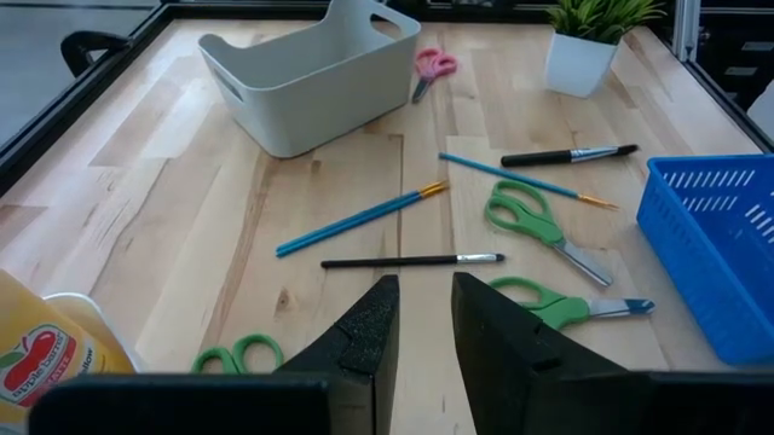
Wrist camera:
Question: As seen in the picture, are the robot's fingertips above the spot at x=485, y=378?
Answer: yes

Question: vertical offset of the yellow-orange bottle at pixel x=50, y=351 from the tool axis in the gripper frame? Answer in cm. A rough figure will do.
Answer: down 5 cm

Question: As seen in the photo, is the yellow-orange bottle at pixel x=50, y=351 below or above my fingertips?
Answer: below

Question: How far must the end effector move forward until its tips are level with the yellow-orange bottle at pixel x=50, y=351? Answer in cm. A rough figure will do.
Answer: 3 cm

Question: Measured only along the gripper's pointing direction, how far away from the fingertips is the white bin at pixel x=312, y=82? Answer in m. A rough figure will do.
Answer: 0.26 m

